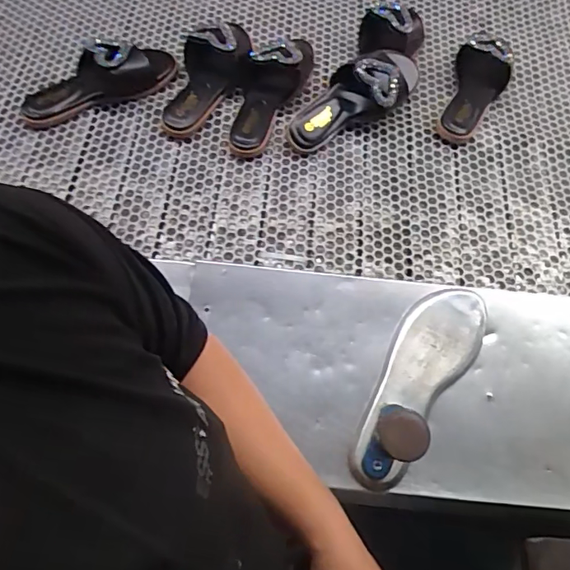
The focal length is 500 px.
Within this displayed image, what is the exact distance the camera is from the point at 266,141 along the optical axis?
727 mm

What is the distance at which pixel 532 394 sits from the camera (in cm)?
57.0

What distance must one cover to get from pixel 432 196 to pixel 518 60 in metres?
0.344

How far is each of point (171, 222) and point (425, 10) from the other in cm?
63.1

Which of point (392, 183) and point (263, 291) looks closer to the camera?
point (263, 291)

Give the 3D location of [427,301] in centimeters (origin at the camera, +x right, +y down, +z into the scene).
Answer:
(17.0, 1.9, 59.8)

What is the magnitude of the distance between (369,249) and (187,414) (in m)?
0.418

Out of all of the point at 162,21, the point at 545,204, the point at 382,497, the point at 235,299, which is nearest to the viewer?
the point at 382,497

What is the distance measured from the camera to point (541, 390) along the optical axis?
0.572 m

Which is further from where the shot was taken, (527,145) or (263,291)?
(527,145)

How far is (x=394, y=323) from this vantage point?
594 mm

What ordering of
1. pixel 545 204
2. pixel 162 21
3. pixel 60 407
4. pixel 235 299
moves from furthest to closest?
1. pixel 162 21
2. pixel 545 204
3. pixel 235 299
4. pixel 60 407

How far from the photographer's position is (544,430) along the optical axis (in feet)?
1.815

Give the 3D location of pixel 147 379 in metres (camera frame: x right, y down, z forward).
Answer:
(-0.080, 0.055, 0.292)

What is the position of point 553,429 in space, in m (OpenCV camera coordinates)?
(0.296, 0.159, 0.554)

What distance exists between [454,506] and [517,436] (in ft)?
0.339

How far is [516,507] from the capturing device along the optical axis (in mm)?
518

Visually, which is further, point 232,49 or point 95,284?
point 232,49

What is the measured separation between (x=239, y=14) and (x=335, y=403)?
0.893 m

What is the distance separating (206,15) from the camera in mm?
1016

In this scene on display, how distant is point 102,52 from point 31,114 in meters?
0.139

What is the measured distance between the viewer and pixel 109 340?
0.276 metres

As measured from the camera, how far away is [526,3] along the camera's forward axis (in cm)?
90.8
